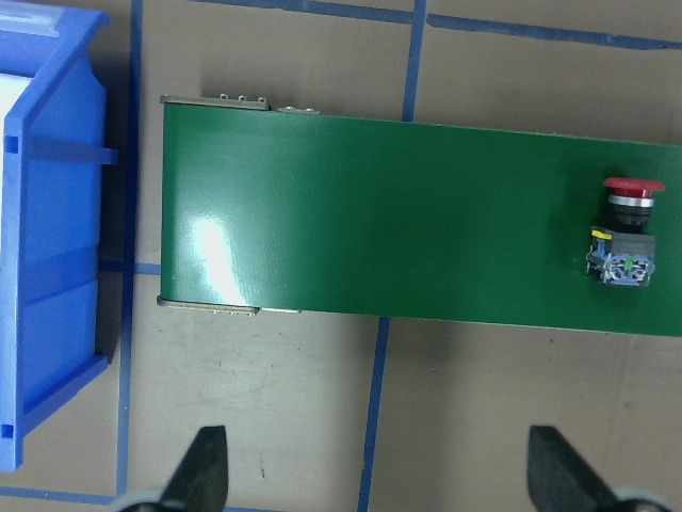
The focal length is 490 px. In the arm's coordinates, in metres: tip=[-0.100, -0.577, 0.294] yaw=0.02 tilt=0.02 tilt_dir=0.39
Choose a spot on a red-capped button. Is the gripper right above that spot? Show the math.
Red-capped button: at (626, 187)
Where the gripper would land: (357, 301)
Error right in the image ≈ 0.200 m
Error up in the image ≈ 0.083 m
Image right, in the arm's axes = (cos(yaw), sin(yaw)) = (cos(0.02), sin(0.02)) = (1.000, 0.020)
Image up, in the arm's axes = (-sin(yaw), cos(yaw)) = (-0.020, 1.000)
Move = error right × image right + error up × image up = 0.200 × (1.000, 0.020) + 0.083 × (-0.020, 1.000) = (0.198, 0.087) m
Target = tip + move = (-0.100, -0.577) + (0.198, 0.087) = (0.098, -0.490) m
Distance to move = √(0.198² + 0.087²) = 0.216 m
Lined up (within 0.02 m)? 0.216 ≥ 0.02, so no
